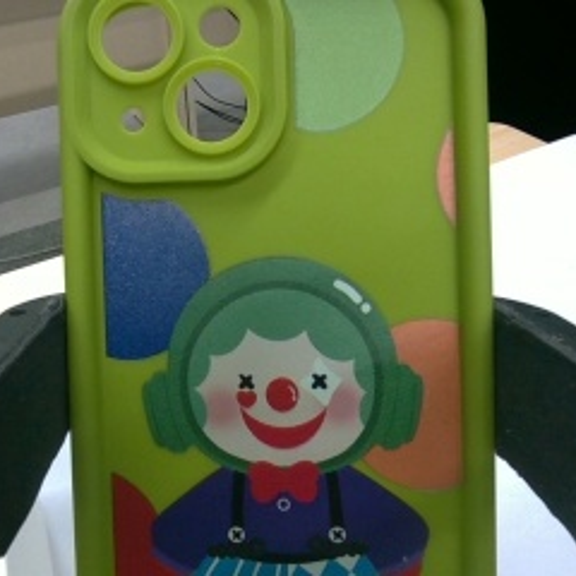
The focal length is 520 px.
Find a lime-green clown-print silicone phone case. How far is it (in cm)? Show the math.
Pixel: (274, 162)
Endpoints: (68, 291), (488, 284)
Span in pixels = √((488 - 68)² + (291 - 284)²) = 420 px
Physical span ≈ 6.8 cm
Depth = focal length · physical span / span in pixels = 520 · 6.8 / 420 = 8.4 cm
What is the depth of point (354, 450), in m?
0.084
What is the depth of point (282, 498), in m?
0.085
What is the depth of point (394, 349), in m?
0.084
